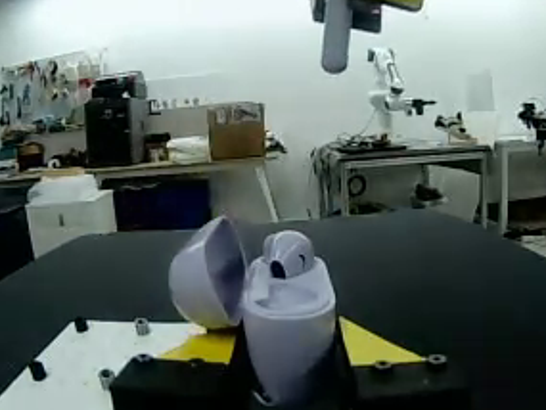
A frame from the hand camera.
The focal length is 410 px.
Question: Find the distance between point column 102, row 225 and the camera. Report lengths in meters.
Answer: 2.16

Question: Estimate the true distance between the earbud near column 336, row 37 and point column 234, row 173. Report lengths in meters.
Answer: 2.95

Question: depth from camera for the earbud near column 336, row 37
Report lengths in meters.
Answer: 0.09

